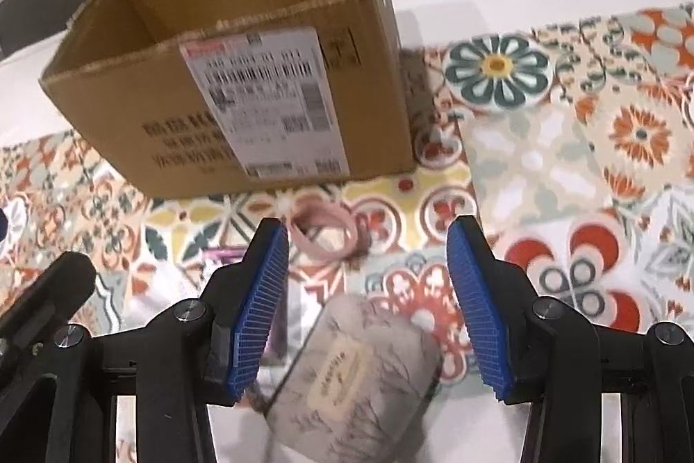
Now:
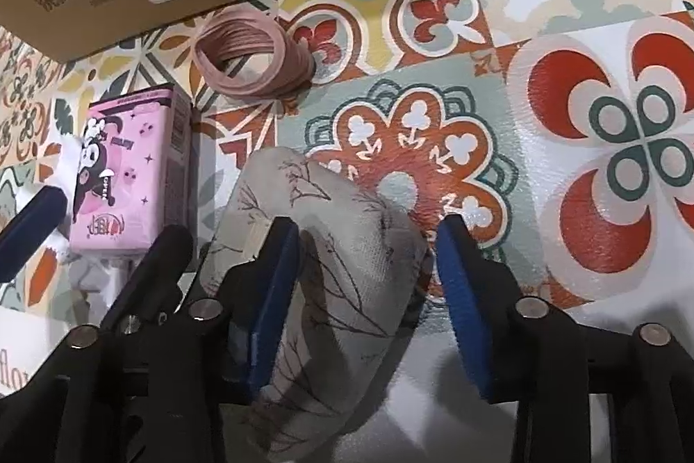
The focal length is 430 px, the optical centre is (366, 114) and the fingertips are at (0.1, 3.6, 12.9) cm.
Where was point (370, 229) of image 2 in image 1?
[416, 342]
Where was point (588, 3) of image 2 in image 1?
[546, 205]
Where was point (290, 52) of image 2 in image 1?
[360, 235]
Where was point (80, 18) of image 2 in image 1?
[186, 176]
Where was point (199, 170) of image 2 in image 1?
[288, 302]
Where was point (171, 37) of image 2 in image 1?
[257, 203]
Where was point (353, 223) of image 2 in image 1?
[406, 339]
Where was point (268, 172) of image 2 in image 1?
[347, 308]
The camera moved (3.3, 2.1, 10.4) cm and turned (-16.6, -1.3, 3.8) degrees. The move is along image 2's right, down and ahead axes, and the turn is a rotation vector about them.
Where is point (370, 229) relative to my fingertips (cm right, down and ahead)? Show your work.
Same point in image 1: (416, 342)
Lens distortion: too large to triangulate
Depth ≈ 11.1 cm
Right of the camera = (x - centre x) * depth / focal length = (370 - 366) * 11.1 / 430 = 0.1 cm
Down from the camera = (y - centre y) * depth / focal length = (229 - 114) * 11.1 / 430 = 3.0 cm
Offset = (right, down, depth) - fingertips = (0.1, 3.0, 11.1) - (0.1, 3.6, 12.9) = (0.0, -0.6, -1.8) cm
Between the fingers? maybe
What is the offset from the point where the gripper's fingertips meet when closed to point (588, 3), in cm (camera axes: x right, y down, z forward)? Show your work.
Same point in image 1: (546, 205)
Lens distortion: too large to triangulate
Depth ≈ 15.3 cm
Right of the camera ≈ 9.0 cm
Down from the camera ≈ -4.5 cm
Offset = (right, down, depth) - fingertips = (9.0, -4.5, 15.3) - (0.1, 3.6, 12.9) = (8.9, -8.1, 2.4) cm
Between the fingers? no
